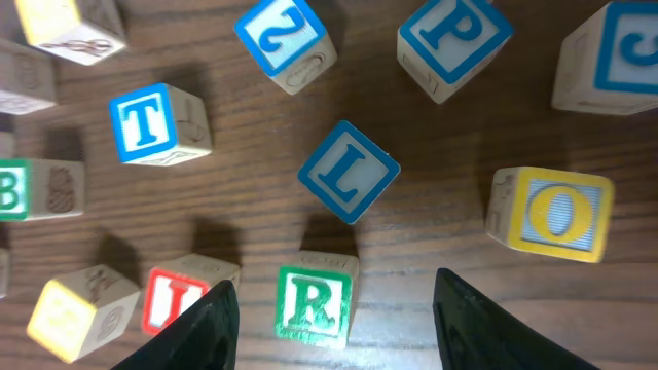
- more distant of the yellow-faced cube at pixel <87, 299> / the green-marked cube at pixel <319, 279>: the yellow-faced cube
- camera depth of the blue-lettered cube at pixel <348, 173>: 12.9 centimeters
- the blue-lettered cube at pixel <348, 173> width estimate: 3.0 centimeters
